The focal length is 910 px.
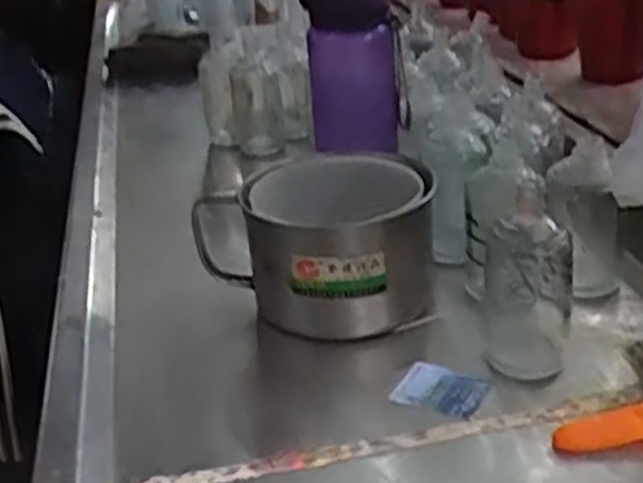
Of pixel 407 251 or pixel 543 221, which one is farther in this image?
pixel 407 251

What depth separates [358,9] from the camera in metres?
0.764

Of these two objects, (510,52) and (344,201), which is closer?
(344,201)

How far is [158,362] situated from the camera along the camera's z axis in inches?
26.06

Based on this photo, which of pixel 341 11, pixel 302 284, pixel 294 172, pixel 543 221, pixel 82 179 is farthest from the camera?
pixel 82 179

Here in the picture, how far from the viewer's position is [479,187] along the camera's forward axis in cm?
65.0

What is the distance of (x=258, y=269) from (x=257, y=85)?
40.8cm

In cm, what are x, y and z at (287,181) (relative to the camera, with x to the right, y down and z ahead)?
(-2.5, -4.4, 66.9)

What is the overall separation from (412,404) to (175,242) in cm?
46.8

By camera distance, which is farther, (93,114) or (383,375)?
(93,114)

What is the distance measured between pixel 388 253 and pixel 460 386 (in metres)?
0.101

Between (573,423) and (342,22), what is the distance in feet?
1.291

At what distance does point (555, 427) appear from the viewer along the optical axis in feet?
1.743

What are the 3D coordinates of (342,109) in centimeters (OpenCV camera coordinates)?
(1.8, -11.2, 77.4)

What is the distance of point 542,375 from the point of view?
578 mm

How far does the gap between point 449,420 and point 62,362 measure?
30.4 cm

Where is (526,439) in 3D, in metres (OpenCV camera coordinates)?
(0.118, 0.114, 0.523)

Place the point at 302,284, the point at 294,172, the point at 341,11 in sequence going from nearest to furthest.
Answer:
the point at 302,284
the point at 294,172
the point at 341,11

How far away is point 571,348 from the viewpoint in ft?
1.922

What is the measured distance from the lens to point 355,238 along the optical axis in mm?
597

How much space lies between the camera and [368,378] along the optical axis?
0.642 metres

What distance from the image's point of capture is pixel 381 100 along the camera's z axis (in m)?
0.800

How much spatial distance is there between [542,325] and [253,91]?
1.644 feet
